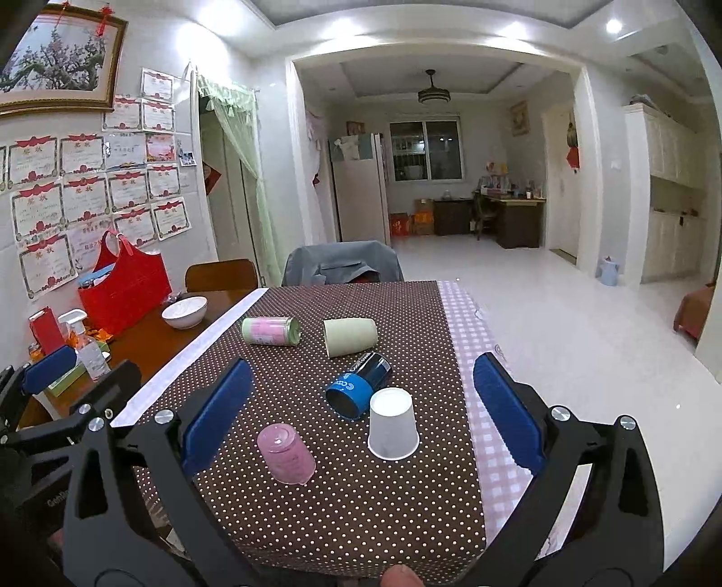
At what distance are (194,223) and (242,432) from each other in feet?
4.969

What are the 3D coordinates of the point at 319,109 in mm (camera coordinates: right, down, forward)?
(-559, -2230, 3165)

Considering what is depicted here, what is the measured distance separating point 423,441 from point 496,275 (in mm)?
2772

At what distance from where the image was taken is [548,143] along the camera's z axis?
2.918 metres

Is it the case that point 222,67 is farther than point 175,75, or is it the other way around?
point 222,67

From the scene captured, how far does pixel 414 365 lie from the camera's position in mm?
514

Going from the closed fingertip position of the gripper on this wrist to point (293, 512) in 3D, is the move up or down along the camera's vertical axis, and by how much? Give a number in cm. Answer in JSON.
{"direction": "down", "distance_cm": 24.7}

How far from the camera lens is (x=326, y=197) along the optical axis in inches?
134.99

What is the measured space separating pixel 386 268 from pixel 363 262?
10.5 cm

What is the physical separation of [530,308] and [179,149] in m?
2.790

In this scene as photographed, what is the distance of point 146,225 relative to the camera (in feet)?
3.537

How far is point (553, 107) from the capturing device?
2.524 metres

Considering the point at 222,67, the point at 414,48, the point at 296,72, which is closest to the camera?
the point at 222,67

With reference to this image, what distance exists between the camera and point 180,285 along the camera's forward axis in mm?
1348

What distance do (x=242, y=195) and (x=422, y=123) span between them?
3.678 m

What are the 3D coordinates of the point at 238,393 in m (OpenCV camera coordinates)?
(-0.049, 0.045, 0.095)

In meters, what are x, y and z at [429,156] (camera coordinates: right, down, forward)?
(1.239, -2.234, 4.673)

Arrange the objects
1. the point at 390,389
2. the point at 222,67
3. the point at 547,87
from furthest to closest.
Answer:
1. the point at 547,87
2. the point at 222,67
3. the point at 390,389

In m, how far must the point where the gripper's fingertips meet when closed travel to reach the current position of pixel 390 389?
0.236

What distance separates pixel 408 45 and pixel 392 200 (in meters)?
3.214

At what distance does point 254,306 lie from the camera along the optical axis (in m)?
0.857

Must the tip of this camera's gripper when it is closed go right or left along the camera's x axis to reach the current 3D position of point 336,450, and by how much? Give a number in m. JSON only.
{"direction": "left", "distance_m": 0.038}

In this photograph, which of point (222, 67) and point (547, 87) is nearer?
point (222, 67)

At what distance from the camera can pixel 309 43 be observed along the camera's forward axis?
190.4 cm

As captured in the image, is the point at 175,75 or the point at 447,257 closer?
the point at 175,75

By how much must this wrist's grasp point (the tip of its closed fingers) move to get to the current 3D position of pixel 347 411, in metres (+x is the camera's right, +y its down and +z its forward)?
(-0.024, 0.165, 0.263)

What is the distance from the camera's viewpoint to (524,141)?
356.7cm
